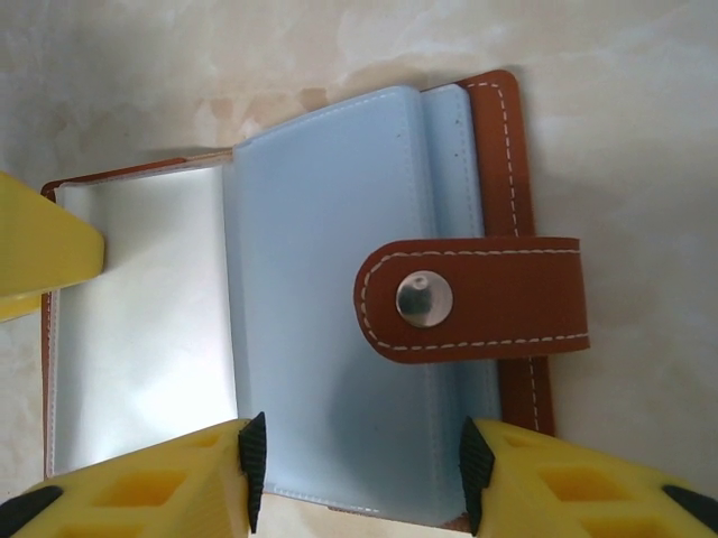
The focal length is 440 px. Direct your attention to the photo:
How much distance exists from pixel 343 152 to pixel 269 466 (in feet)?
0.260

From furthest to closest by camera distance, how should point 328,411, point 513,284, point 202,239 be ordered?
point 202,239 → point 328,411 → point 513,284

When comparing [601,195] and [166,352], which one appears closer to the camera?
[601,195]

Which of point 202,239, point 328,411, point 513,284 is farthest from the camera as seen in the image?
point 202,239

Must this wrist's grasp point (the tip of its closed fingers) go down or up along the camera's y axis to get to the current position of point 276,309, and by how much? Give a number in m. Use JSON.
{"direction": "up", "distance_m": 0.026}

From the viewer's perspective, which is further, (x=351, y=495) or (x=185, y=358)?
(x=185, y=358)

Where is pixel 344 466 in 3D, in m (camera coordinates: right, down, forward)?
(-0.003, 0.044, 0.100)

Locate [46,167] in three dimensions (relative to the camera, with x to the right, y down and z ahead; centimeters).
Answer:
(-13.9, -4.7, 19.3)

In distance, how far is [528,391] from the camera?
0.094 metres

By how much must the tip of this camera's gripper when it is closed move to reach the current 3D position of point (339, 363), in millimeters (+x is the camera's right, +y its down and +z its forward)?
(-5, -15, 7)

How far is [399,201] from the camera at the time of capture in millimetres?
94

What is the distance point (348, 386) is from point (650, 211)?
73 mm

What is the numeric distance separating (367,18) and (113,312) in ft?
0.398

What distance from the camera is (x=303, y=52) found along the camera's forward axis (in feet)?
0.425

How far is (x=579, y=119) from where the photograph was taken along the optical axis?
9.5cm

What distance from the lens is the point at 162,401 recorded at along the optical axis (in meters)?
0.139

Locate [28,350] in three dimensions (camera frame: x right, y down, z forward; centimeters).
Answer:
(-15.0, 3.5, 19.8)

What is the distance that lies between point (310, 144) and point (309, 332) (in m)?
0.045

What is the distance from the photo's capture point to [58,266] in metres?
0.126

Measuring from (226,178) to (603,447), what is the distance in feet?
0.387

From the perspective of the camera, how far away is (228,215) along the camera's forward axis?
12.9cm

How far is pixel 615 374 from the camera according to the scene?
0.301ft

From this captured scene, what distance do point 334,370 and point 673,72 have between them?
9.4 cm

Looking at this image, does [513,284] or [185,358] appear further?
[185,358]

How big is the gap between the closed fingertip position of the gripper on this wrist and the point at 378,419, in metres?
0.006

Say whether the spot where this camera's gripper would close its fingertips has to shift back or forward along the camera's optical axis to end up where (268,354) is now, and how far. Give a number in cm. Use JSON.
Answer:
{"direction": "forward", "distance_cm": 1.9}

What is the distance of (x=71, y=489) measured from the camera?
6.3cm
